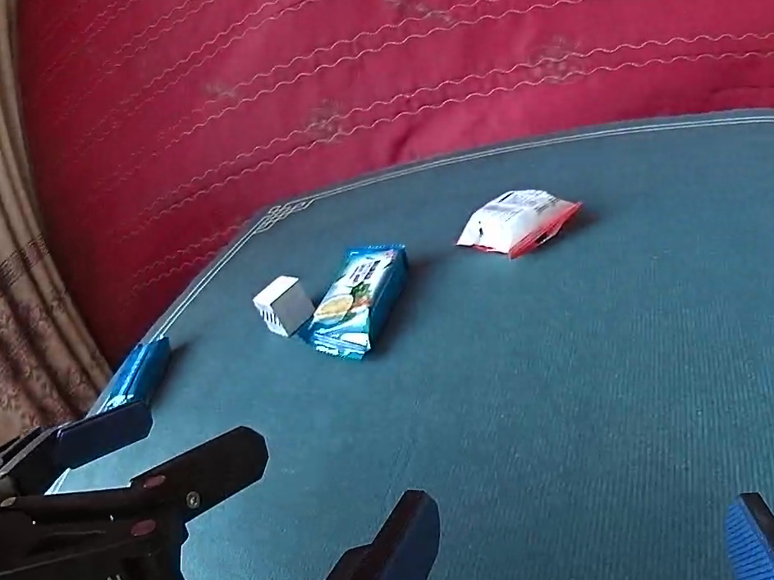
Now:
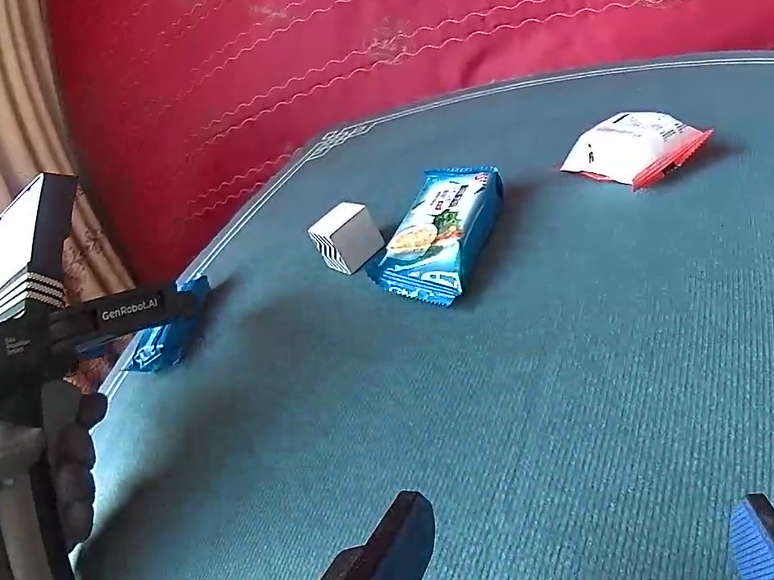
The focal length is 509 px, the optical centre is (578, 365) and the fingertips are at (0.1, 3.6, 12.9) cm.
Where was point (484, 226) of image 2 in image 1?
[391, 296]
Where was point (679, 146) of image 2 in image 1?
[551, 218]
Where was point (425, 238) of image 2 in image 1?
[343, 306]
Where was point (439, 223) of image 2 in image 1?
[354, 293]
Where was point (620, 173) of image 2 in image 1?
[503, 245]
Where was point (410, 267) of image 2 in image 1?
[332, 330]
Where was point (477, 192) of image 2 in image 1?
[386, 267]
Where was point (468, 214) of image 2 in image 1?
[377, 286]
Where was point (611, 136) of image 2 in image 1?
[496, 213]
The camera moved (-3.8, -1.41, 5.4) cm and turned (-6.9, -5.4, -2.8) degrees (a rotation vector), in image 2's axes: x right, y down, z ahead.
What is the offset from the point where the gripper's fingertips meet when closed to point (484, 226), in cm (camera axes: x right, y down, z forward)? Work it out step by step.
In image 1: (391, 296)
Lens distortion: too large to triangulate
Depth by eye ~ 26.0 cm
Right of the camera ~ -5.0 cm
Down from the camera ~ -7.4 cm
From the fingertips = (right, down, depth) - fingertips = (-5.0, -7.4, 26.0) - (0.1, 3.6, 12.9) = (-5.1, -11.0, 13.1) cm
Between the fingers? no
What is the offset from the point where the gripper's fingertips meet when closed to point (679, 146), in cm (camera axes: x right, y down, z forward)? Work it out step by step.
In image 1: (551, 218)
Lens distortion: too large to triangulate
Depth by eye ~ 26.2 cm
Right of the camera ~ 5.7 cm
Down from the camera ~ -12.3 cm
From the fingertips = (right, down, depth) - fingertips = (5.7, -12.3, 26.2) - (0.1, 3.6, 12.9) = (5.6, -15.9, 13.3) cm
Between the fingers? no
